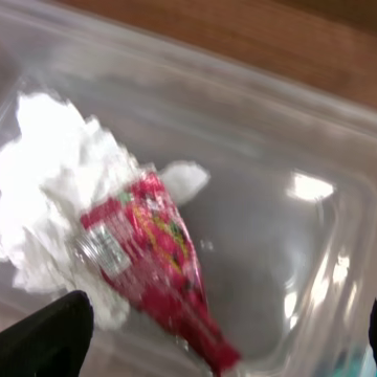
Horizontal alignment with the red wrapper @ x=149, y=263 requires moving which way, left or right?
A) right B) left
B)
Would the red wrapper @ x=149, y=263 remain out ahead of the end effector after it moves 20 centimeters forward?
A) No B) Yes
A)
